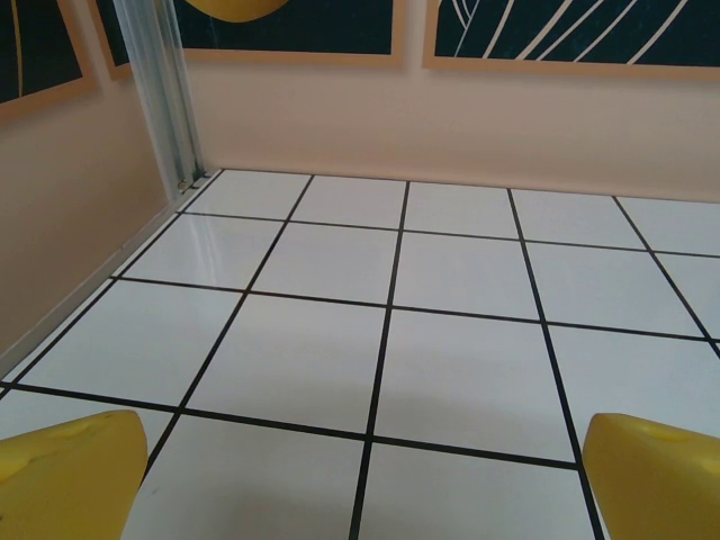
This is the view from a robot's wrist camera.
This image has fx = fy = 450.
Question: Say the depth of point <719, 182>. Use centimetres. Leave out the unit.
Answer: 43.9

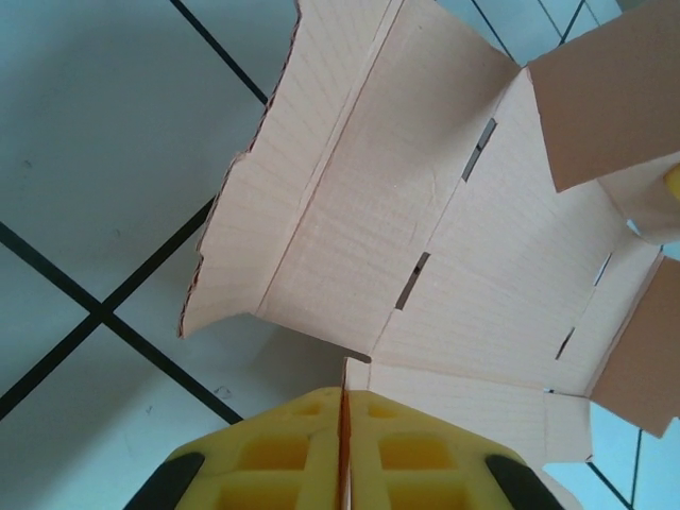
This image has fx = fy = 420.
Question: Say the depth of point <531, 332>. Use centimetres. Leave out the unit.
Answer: 19.3

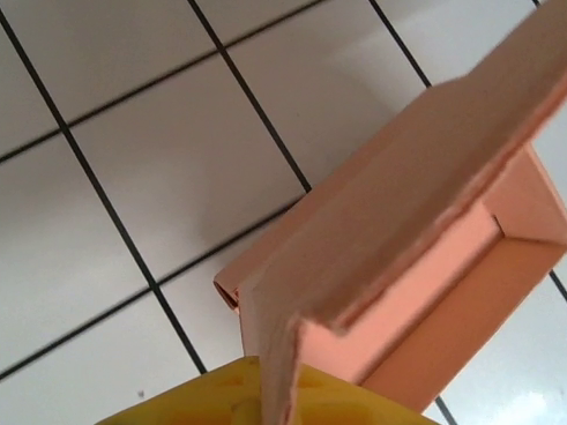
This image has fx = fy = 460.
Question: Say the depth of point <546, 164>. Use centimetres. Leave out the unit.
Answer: 28.8

